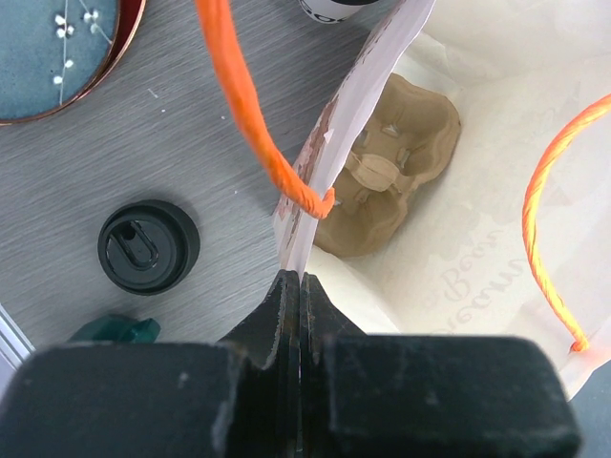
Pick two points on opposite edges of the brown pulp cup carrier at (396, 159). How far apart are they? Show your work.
True size: about 16.3 cm
Opposite edges: (349, 256), (431, 91)
Size in the image = sqrt((431 - 349)^2 + (256 - 91)^2) = 184 px
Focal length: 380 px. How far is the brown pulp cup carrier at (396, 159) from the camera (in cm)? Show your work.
Depth = focal length * true size / size in the image = 380 * 16.3 / 184 = 33.7 cm
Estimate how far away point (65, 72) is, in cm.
31.7
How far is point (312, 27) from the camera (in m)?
0.35
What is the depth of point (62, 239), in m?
0.37
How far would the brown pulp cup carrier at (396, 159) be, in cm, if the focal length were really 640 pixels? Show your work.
Depth = focal length * true size / size in the image = 640 * 16.3 / 184 = 56.7 cm
